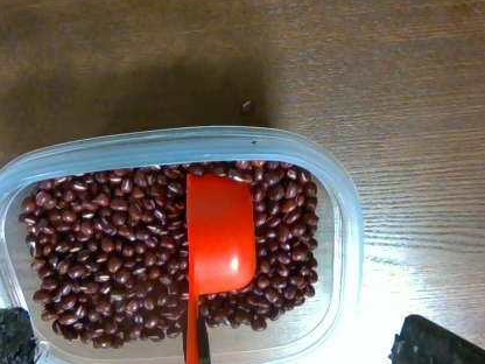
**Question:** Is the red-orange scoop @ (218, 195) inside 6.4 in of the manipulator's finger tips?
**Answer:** Yes.

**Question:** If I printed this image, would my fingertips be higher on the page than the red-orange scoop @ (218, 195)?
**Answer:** No.

